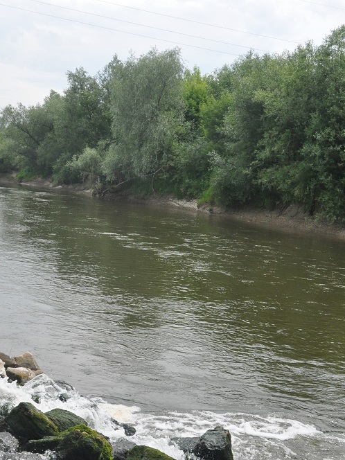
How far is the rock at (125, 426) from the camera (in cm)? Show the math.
Endpoints: (112, 417), (132, 435)
Actual size ≈ 35.7 cm
Size in pixels = √((132 - 112)² + (435 - 417)²) = 27 px
Focal length ≈ 560 px
Depth = focal length × actual size / size in pixels = 560 × 35.7 / 27 = 740.4 cm
